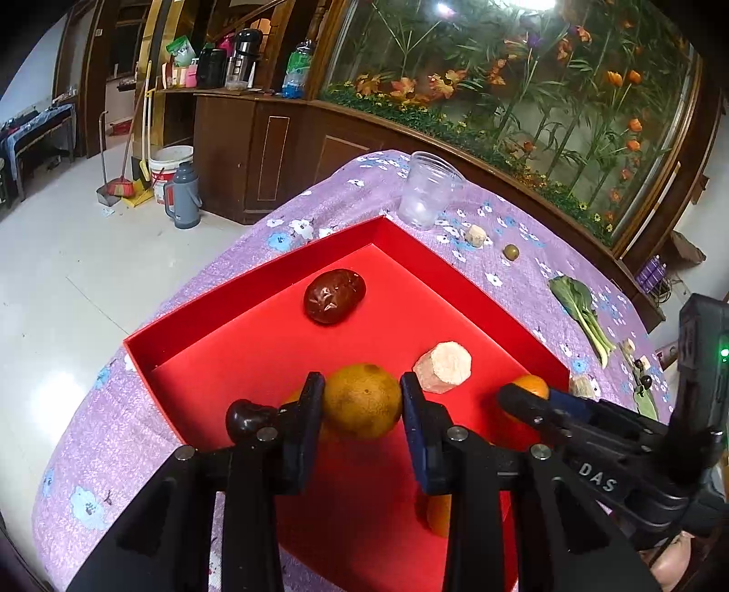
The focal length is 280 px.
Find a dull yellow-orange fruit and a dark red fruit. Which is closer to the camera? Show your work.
Dull yellow-orange fruit: at (362, 401), depth ≈ 10.3 cm
Dark red fruit: at (334, 296), depth ≈ 17.8 cm
Compare the depths: 10.3 < 17.8
Closer to the camera: dull yellow-orange fruit
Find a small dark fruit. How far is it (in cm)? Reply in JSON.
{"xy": [248, 419], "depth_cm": 10.9}
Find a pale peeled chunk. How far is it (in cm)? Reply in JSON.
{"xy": [443, 368], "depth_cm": 17.4}
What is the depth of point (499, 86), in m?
0.84
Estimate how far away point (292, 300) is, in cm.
19.4
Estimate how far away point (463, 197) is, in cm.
49.5
